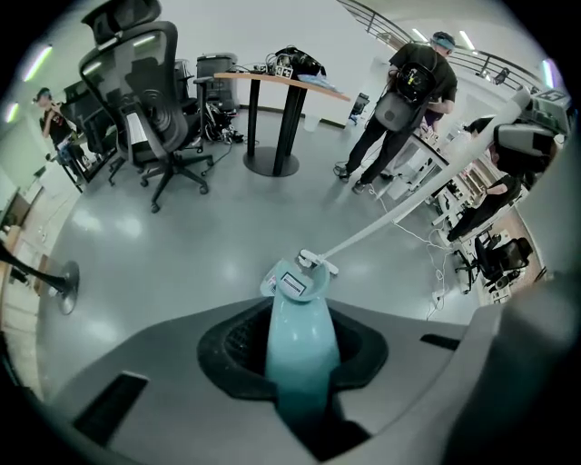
Operator: how far between the spot at pixel 229,261 and the spot at pixel 275,113
Report lengths in meters. A rough figure will do.
Robot: 2.9 meters
Operator: how far between the spot at pixel 396,226 and the spot at pixel 242,110
Report lengths in meters. A rough figure will do.
Robot: 3.2 meters
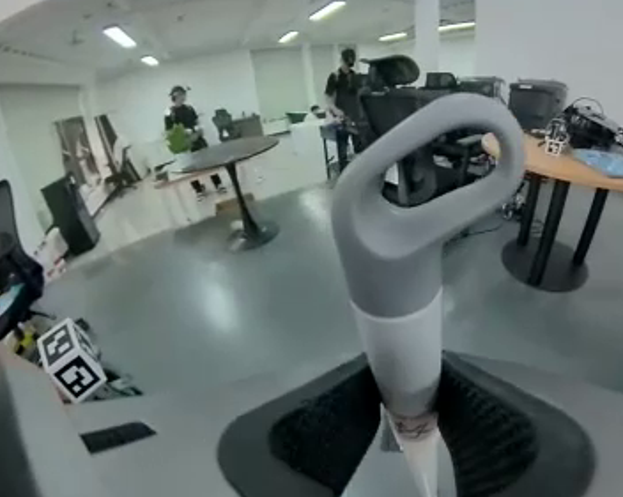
Operator: how far between the spot at pixel 556,335 and the spot at pixel 609,142
Report lengths in meters. A rough figure will do.
Robot: 1.0 meters
Operator: how far between the spot at pixel 615,347 and the spot at pixel 390,4
Report lengths in meters. A rough figure will do.
Robot: 5.7 meters
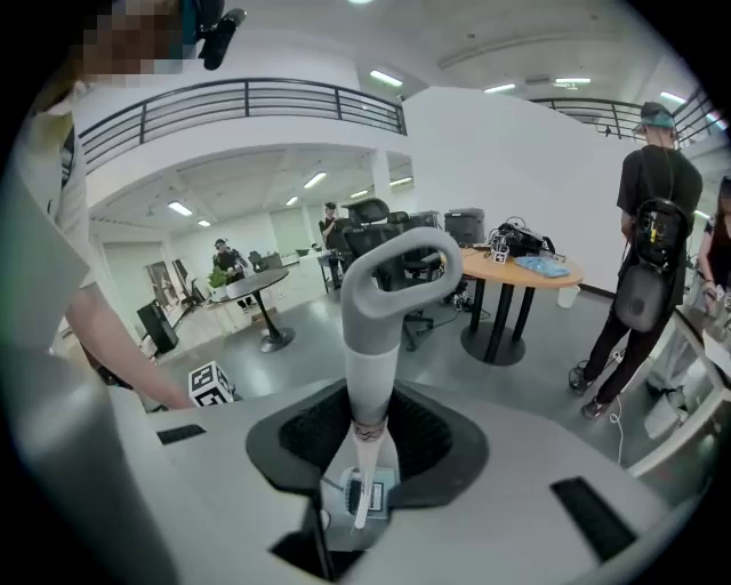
Operator: how far between the spot at pixel 449,181 and the spot at pixel 433,189
Report lengths in meters. A rough figure will do.
Robot: 0.4 meters
Operator: how far between the spot at pixel 436,155 and the spot at pixel 415,282
Report lengths in meters. A rough figure will do.
Robot: 3.0 meters
